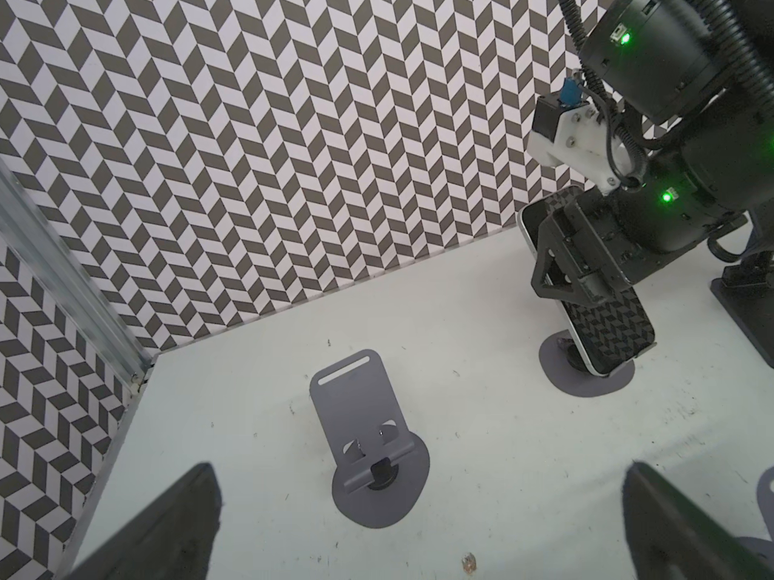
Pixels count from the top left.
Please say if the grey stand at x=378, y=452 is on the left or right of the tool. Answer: left
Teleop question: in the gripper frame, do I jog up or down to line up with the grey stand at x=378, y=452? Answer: down
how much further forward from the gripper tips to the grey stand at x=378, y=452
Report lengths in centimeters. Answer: roughly 16 centimeters
